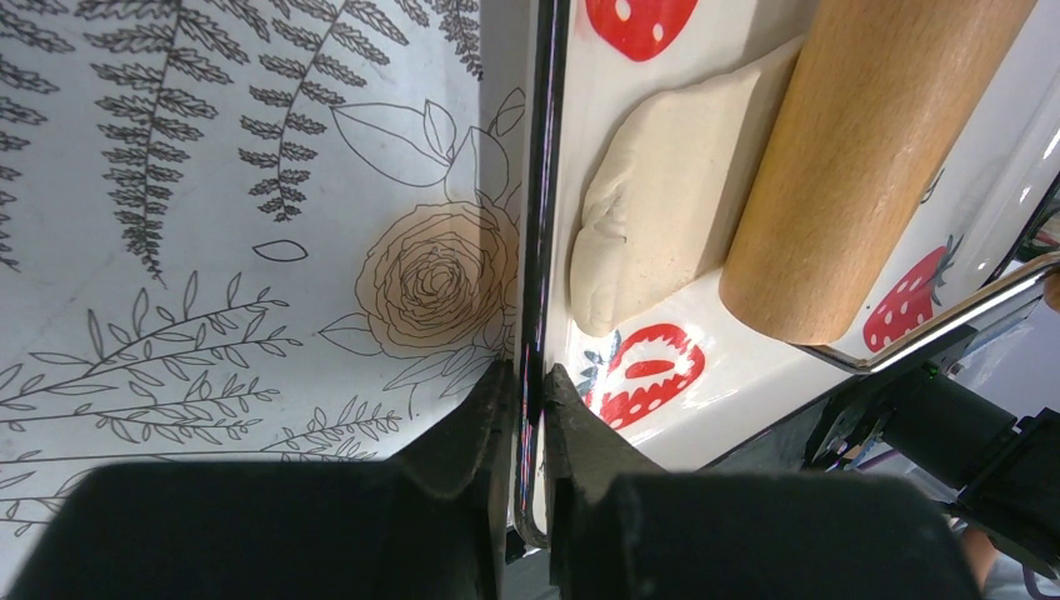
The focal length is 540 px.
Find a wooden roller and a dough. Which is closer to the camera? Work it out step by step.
Wooden roller: at (899, 59), depth ≈ 12.0 cm
Dough: at (668, 193), depth ≈ 14.2 cm
Compare the depths: 12.0 < 14.2
Answer: wooden roller
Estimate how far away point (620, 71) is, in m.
0.117
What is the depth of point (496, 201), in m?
0.121
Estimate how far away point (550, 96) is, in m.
0.108
